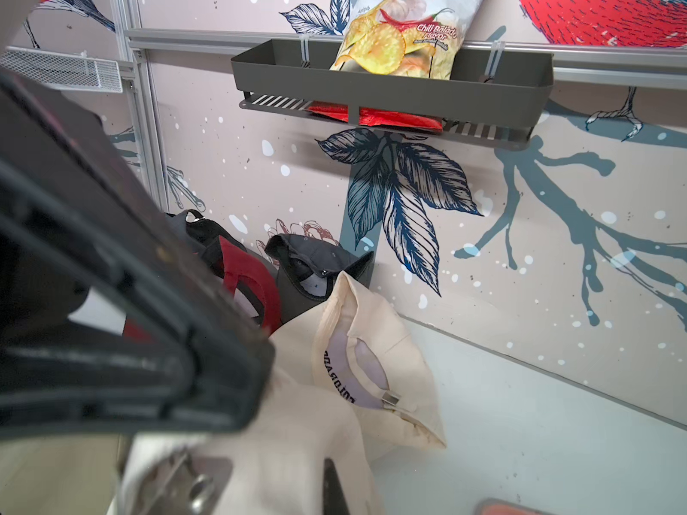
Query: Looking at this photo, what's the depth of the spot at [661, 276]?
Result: 46.8 centimetres
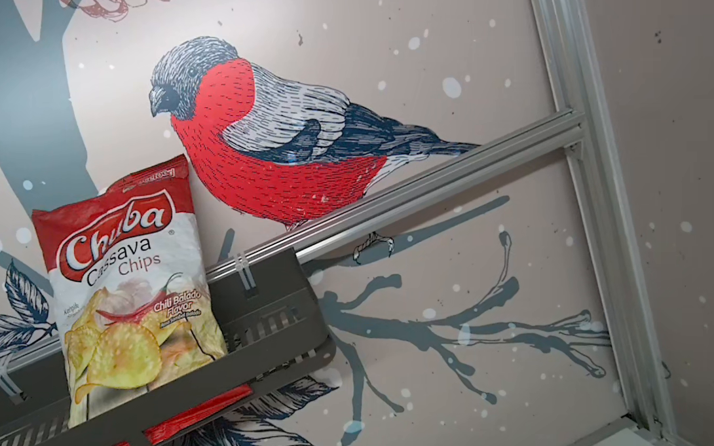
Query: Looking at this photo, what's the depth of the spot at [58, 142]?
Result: 47.6 centimetres
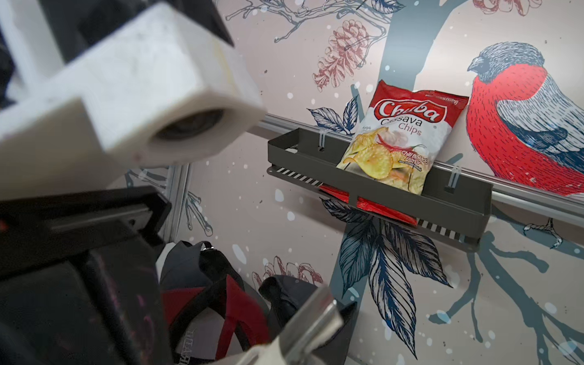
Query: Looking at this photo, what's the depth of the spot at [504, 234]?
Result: 48.6 centimetres
